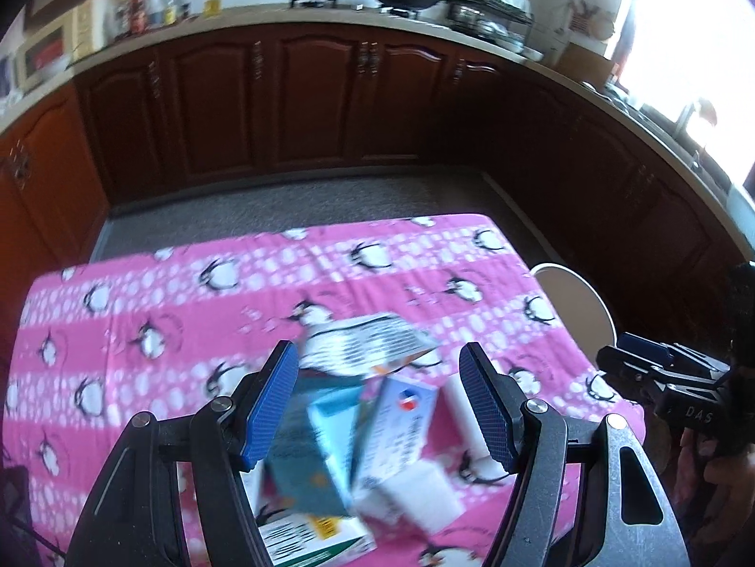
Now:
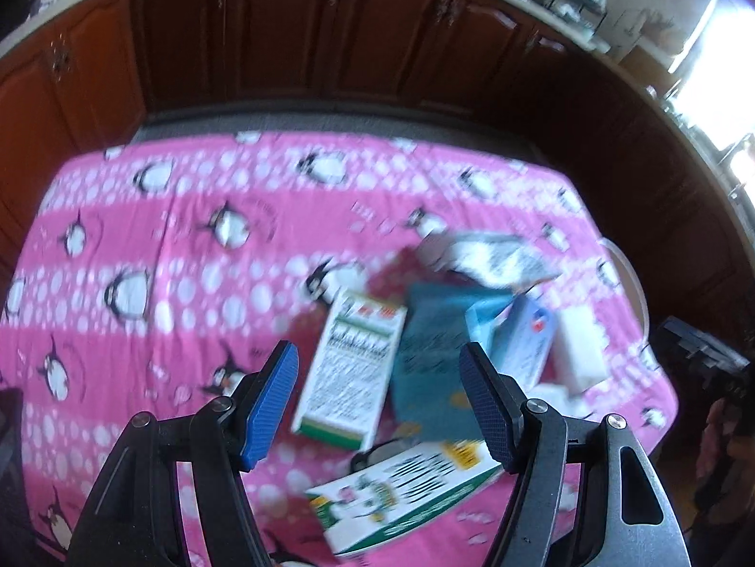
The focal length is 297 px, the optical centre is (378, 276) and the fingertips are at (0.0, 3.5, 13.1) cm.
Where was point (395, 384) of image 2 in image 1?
[272, 466]
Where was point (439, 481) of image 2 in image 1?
[300, 546]
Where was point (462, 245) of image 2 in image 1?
[317, 340]
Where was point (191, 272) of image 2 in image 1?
[128, 380]
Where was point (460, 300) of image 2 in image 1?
[310, 395]
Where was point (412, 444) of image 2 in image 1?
[286, 514]
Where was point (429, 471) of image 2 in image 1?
[294, 536]
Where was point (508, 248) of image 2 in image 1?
[372, 331]
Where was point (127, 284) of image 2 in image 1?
[88, 390]
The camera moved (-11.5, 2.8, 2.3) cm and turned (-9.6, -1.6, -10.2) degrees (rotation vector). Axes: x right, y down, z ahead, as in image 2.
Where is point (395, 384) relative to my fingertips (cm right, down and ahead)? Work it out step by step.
In image 1: (272, 466)
Lens distortion: too large to triangulate
Depth ~ 19.1 cm
Right of the camera ~ 1.1 cm
Down from the camera ~ 7.3 cm
Offset = (right, down, depth) - fingertips = (1.1, 7.3, 19.1) - (0.0, 3.5, 13.1) = (1.1, 3.8, 6.0) cm
Between the fingers? no
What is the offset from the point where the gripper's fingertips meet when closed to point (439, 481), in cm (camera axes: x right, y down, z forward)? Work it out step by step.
In image 1: (300, 546)
Lens distortion: too large to triangulate
Depth ~ 14.1 cm
Right of the camera ~ 3.6 cm
Down from the camera ~ 12.0 cm
Offset = (right, down, depth) - fingertips = (3.6, 12.0, 14.1) - (0.0, 3.5, 13.1) = (3.6, 8.5, 1.0) cm
Between the fingers? no
